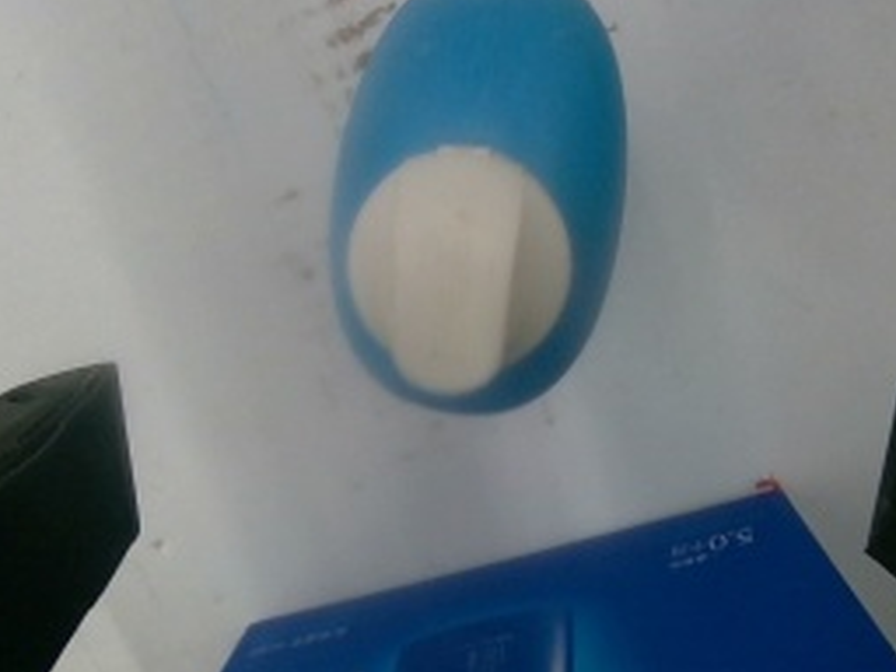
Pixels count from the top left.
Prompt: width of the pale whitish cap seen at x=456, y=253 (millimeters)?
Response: Around 32mm, I'd say.

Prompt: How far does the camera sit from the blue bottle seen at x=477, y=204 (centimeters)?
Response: It's roughly 11cm from the lens.

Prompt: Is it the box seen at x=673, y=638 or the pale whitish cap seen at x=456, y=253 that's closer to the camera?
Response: Going with the pale whitish cap.

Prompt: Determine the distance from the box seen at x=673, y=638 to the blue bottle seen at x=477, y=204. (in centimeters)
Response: I'd say 20cm.

